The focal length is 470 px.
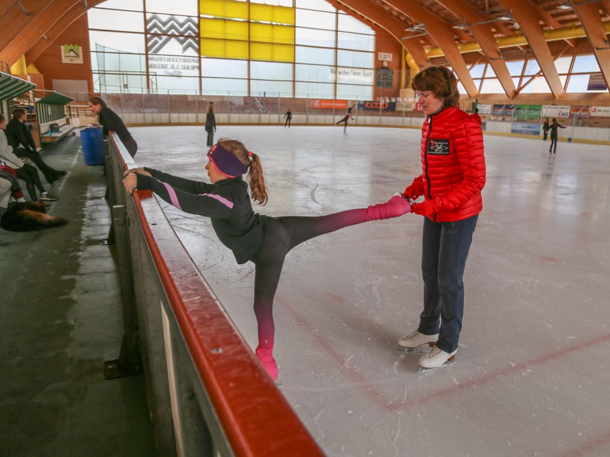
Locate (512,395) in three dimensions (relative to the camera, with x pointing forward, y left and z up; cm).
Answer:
(243, -107, -86)

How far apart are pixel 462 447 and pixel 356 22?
40851 millimetres

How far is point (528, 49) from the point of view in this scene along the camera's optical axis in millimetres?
32906

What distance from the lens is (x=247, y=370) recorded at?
68 cm

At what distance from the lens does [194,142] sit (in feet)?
56.4

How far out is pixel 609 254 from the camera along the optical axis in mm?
4918

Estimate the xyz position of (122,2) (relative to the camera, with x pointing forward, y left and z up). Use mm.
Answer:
(31969, 12346, 15309)

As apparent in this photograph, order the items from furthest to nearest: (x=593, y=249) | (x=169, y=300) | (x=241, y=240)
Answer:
(x=593, y=249)
(x=241, y=240)
(x=169, y=300)

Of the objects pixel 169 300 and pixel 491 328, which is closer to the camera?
pixel 169 300

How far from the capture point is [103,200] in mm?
7852

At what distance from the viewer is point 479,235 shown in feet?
18.0

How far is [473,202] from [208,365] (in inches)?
84.1

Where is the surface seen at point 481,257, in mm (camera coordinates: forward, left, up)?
(4688, -1754, -286)

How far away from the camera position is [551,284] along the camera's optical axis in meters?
4.02

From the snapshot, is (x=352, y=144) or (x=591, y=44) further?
(x=591, y=44)

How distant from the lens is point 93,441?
2289 millimetres

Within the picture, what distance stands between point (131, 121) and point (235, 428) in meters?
31.3

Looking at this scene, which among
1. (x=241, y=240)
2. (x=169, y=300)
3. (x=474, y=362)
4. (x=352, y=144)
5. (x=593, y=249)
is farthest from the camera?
(x=352, y=144)

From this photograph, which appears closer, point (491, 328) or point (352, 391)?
point (352, 391)

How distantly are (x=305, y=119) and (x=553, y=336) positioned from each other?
33602 mm

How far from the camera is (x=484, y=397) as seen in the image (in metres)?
2.42

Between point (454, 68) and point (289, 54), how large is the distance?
1246cm

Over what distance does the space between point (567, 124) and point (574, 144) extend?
122 inches
